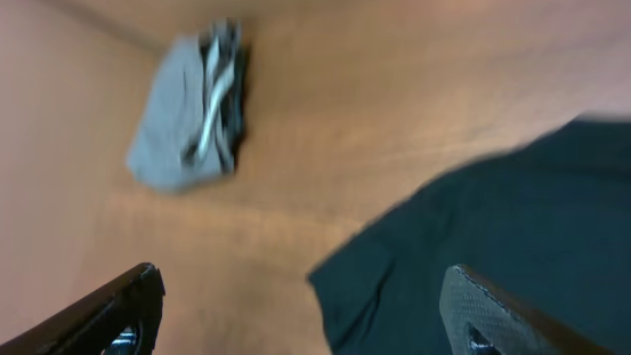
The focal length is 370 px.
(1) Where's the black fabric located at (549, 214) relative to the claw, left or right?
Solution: right
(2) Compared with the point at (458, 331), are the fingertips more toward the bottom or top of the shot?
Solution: top
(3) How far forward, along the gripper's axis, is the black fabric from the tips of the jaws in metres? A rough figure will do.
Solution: 0.21 m
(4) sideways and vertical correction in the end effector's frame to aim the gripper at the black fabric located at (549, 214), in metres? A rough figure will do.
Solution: right by 0.22 m, down by 0.12 m
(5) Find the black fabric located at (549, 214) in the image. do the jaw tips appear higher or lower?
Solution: lower
